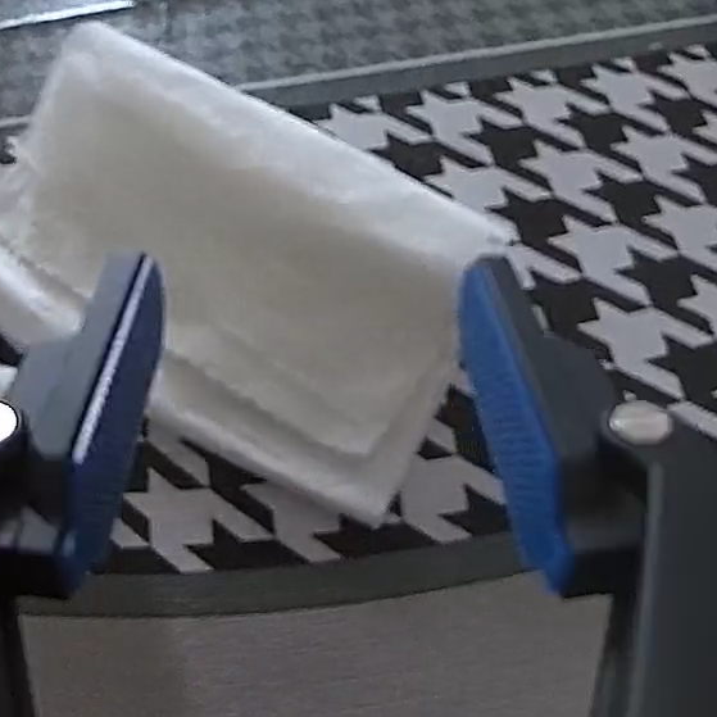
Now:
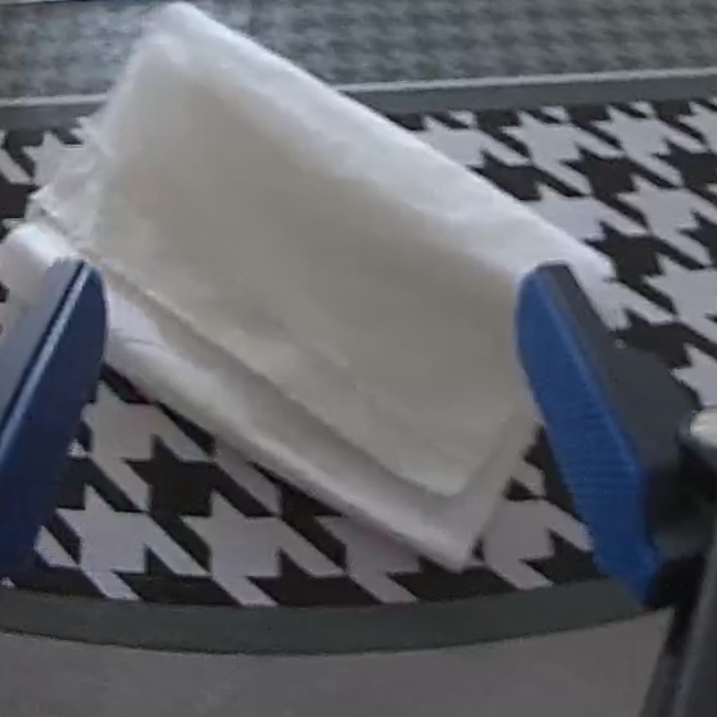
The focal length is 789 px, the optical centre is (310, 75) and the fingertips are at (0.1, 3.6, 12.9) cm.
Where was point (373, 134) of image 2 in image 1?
[274, 126]
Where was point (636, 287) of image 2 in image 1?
[541, 249]
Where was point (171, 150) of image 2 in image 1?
[90, 160]
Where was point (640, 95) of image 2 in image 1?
[542, 64]
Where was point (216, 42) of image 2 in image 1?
[125, 56]
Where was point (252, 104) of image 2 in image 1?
[159, 110]
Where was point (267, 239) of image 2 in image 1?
[178, 232]
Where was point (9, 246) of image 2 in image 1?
out of view
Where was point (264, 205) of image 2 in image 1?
[177, 202]
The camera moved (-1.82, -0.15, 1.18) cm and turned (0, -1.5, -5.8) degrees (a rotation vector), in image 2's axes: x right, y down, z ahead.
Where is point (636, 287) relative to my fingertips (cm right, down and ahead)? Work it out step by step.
Match in image 1: (541, 249)
Lens distortion: too large to triangulate
Depth by eye ≈ 15.4 cm
Right of the camera ≈ 7.0 cm
Down from the camera ≈ 4.5 cm
From the fingertips = (right, down, depth) - fingertips = (7.0, 4.5, 15.4) - (0.1, 3.6, 12.9) = (6.9, 0.9, 2.5) cm
Between the fingers? no
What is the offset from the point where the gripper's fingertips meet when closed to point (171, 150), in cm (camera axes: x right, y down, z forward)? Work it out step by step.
Match in image 1: (90, 160)
Lens distortion: too large to triangulate
Depth by eye ≈ 16.3 cm
Right of the camera = (x - centre x) * depth / focal length = (171 - 310) * 16.3 / 789 = -2.9 cm
Down from the camera = (y - centre y) * depth / focal length = (150 - 75) * 16.3 / 789 = 1.5 cm
From the fingertips = (right, down, depth) - fingertips = (-2.9, 1.5, 16.3) - (0.1, 3.6, 12.9) = (-3.0, -2.1, 3.4) cm
Between the fingers? no
